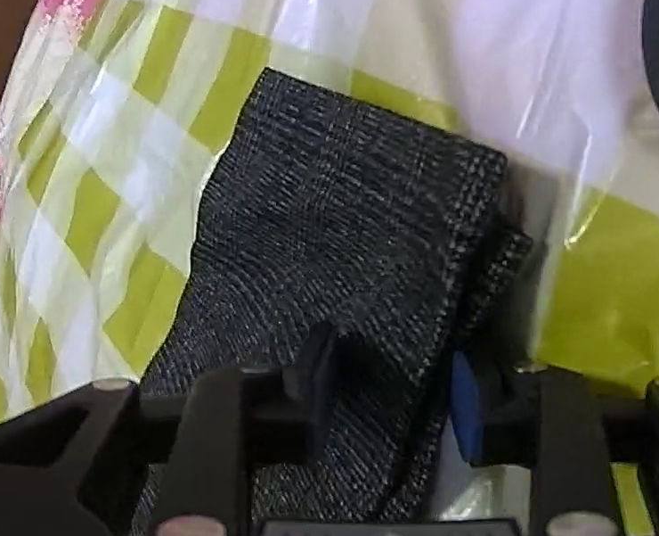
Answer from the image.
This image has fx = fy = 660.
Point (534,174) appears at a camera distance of 0.129 metres.
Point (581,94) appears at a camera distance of 0.124 metres.
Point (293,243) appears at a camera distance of 0.170 metres.
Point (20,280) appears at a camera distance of 0.462 metres.
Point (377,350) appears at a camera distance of 0.135 metres.
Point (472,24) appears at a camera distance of 0.153 metres.
